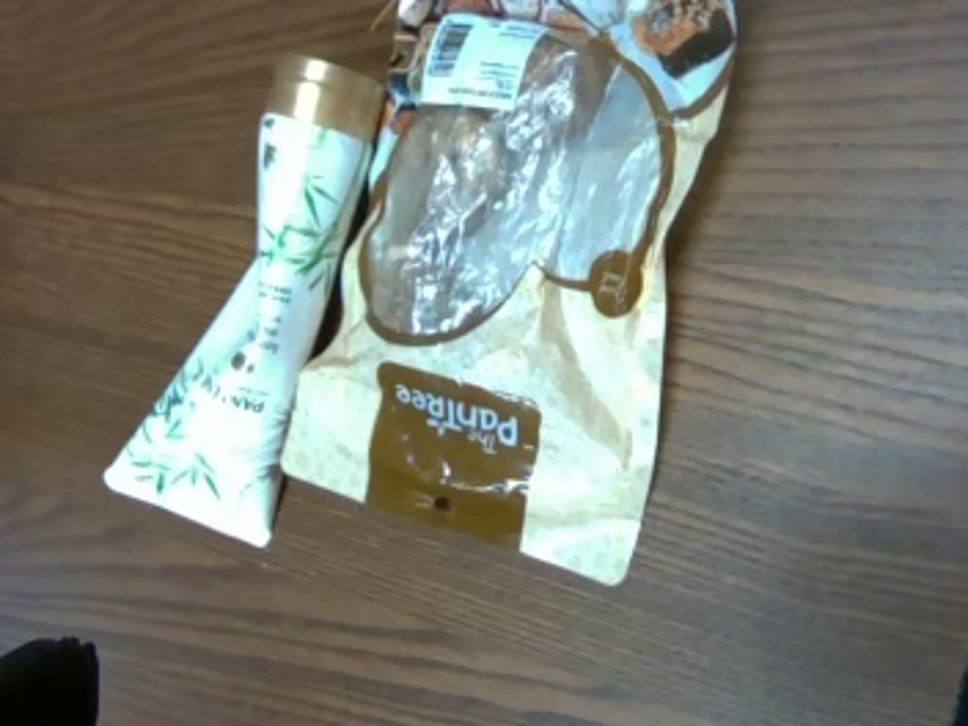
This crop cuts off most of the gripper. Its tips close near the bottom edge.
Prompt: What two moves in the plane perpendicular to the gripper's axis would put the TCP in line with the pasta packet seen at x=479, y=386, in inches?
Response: Left 0.6 in and down 3.1 in.

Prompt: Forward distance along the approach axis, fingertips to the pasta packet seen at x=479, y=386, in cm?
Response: About 23.8 cm.

